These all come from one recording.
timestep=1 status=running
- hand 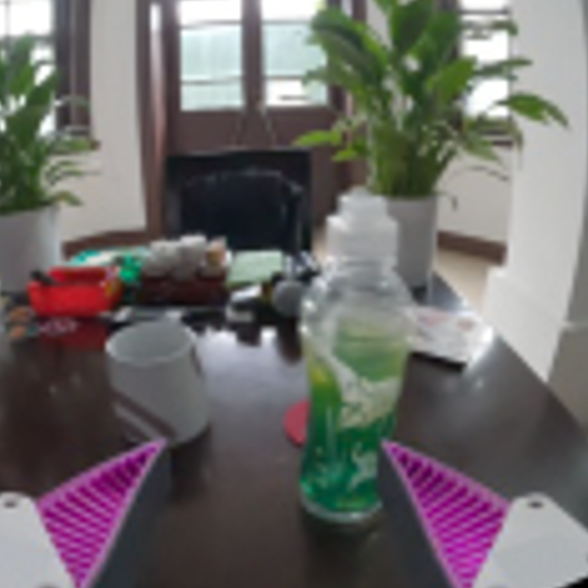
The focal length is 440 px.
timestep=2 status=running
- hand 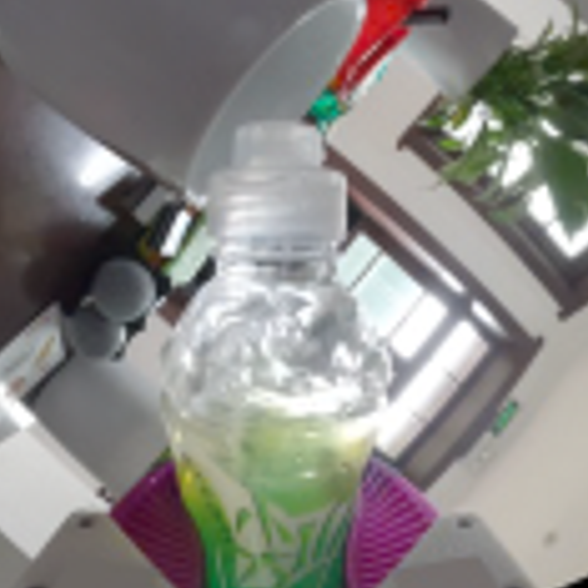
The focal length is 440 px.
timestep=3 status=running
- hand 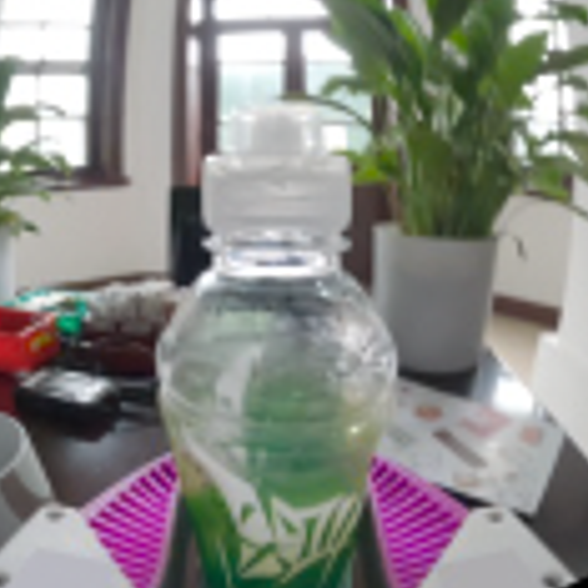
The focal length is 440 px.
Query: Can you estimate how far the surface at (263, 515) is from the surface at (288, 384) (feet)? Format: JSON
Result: {"estimate_ft": 0.1}
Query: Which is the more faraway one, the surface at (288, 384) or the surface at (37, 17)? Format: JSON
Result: {"estimate": "surface at (37, 17)"}
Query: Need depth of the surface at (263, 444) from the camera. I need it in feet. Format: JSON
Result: {"estimate_ft": 0.3}
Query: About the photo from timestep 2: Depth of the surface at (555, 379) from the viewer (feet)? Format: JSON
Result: {"estimate_ft": 10.0}
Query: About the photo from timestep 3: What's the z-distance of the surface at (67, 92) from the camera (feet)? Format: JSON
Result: {"estimate_ft": 8.7}
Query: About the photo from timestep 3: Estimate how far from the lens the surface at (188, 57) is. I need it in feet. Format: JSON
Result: {"estimate_ft": 9.2}
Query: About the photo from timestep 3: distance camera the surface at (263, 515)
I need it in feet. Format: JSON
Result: {"estimate_ft": 0.3}
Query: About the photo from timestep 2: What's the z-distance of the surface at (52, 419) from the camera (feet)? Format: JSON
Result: {"estimate_ft": 1.5}
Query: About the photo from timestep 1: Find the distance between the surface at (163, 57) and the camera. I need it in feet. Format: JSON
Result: {"estimate_ft": 9.7}
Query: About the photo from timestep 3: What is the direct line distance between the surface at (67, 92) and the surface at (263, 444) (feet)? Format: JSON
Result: {"estimate_ft": 11.1}
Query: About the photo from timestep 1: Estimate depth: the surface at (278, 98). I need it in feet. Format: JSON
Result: {"estimate_ft": 10.5}
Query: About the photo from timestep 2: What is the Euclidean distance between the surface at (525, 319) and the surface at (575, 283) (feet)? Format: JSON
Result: {"estimate_ft": 1.7}
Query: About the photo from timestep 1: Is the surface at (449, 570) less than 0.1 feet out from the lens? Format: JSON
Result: {"estimate": false}
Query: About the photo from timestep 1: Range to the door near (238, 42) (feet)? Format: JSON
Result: {"estimate_ft": 9.9}
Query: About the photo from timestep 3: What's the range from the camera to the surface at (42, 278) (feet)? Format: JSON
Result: {"estimate_ft": 9.0}
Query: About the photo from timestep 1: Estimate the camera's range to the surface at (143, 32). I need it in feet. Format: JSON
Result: {"estimate_ft": 8.7}
